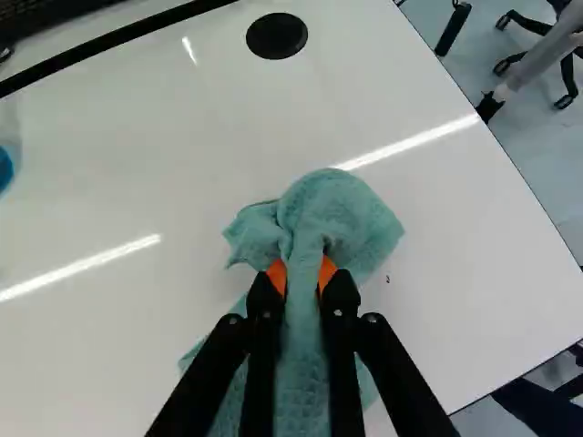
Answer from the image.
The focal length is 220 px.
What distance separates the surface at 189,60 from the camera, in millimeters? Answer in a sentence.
Seen from the camera, the surface at 189,60 lies at a depth of 309 mm.
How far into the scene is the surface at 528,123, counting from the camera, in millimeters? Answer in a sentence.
From where the picture was taken, the surface at 528,123 is about 1176 mm away.
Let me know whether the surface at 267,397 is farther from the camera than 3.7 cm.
Yes.
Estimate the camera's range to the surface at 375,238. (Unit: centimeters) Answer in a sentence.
From where the picture was taken, the surface at 375,238 is about 15.3 cm away.
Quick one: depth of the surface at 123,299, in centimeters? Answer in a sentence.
The depth of the surface at 123,299 is 23.3 cm.
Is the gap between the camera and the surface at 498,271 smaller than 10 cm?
No.
